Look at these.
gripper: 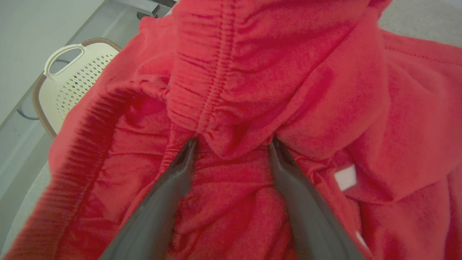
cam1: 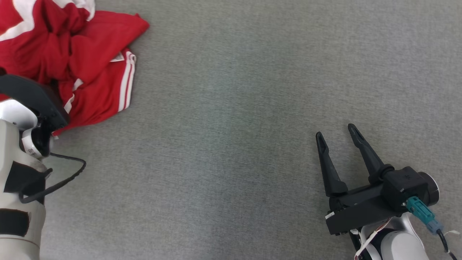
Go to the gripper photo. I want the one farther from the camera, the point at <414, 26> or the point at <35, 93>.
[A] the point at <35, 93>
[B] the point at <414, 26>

A

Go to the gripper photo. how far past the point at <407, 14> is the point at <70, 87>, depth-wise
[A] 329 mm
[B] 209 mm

A

